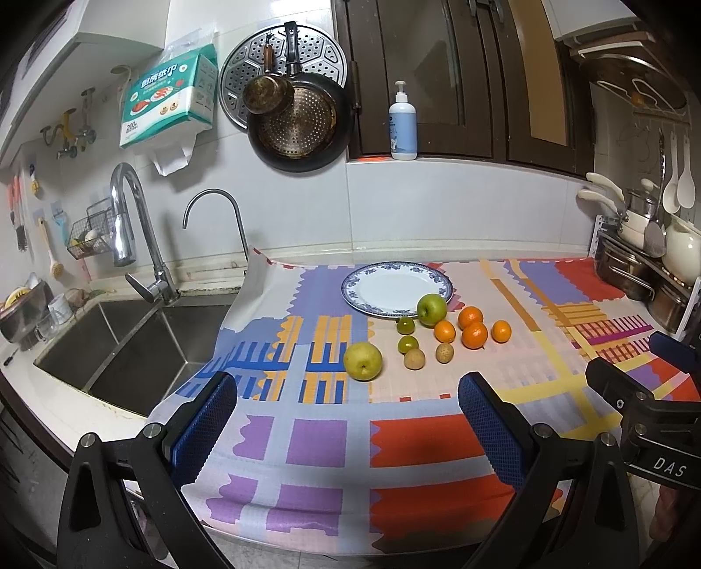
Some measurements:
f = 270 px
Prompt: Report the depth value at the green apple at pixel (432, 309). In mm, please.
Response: Looks like 393 mm.

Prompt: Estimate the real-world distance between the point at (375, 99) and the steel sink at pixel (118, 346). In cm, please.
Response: I get 82.7 cm.

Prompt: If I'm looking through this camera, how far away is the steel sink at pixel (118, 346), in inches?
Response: Around 17.6 in.

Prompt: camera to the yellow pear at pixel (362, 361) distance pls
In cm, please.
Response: That's 32.2 cm.

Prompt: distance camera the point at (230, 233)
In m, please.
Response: That's 0.624 m.

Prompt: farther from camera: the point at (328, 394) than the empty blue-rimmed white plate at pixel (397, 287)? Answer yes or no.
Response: No.

